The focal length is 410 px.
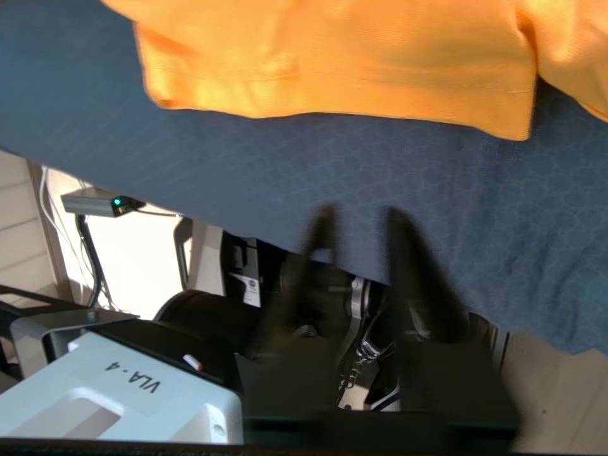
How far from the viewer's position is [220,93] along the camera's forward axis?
17.0 cm

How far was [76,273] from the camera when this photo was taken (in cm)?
145.4

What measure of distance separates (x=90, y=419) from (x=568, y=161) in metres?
0.401

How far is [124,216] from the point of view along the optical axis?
1.195m

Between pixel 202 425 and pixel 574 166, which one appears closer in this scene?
pixel 574 166

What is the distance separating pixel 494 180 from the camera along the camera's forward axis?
139mm

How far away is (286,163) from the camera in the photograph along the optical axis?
0.183 meters

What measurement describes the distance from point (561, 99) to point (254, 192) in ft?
0.454

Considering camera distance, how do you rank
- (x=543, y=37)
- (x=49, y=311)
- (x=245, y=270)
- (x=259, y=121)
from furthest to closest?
1. (x=245, y=270)
2. (x=49, y=311)
3. (x=259, y=121)
4. (x=543, y=37)

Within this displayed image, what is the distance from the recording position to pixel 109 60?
0.685ft

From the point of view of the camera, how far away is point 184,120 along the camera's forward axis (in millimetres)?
201

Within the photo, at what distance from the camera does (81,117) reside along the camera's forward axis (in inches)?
9.74

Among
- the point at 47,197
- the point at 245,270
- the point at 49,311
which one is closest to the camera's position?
the point at 49,311

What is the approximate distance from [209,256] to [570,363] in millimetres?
692

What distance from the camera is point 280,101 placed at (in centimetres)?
15.6

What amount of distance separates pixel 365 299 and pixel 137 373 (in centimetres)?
35.1

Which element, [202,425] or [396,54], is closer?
[396,54]

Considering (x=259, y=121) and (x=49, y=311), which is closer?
(x=259, y=121)

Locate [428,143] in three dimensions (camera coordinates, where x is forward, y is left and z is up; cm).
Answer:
(14.4, -4.5, 3.0)

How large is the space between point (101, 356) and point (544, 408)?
820 mm

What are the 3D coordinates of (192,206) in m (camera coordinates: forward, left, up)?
(0.255, 0.069, 0.013)

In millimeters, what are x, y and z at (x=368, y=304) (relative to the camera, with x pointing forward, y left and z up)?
(615, -98, -117)

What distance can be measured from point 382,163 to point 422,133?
2.0 centimetres
